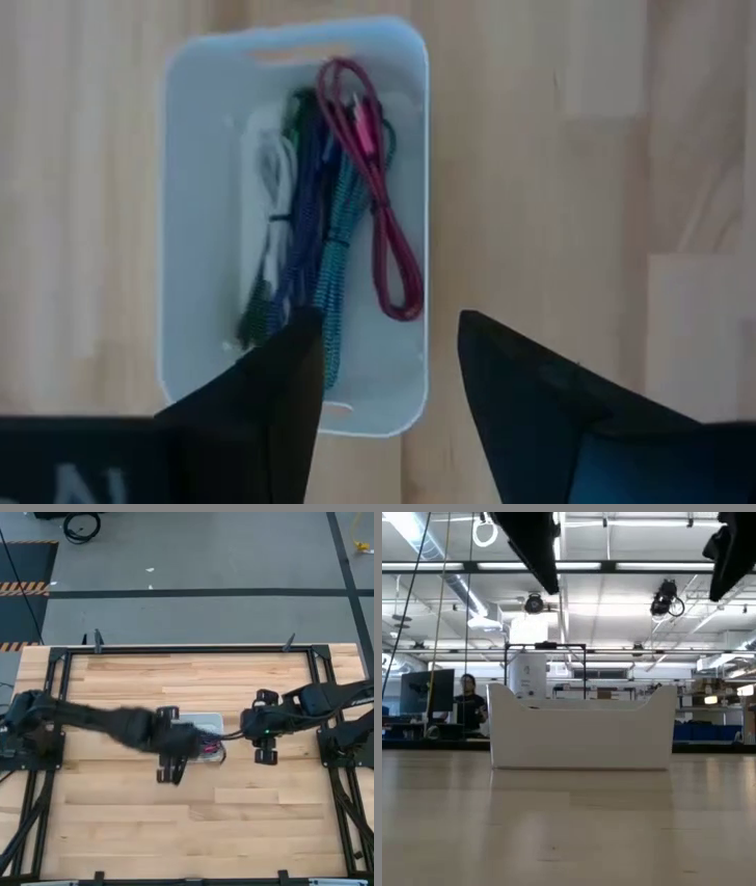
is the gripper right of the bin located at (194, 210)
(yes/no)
yes
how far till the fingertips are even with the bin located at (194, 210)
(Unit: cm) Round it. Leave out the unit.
17
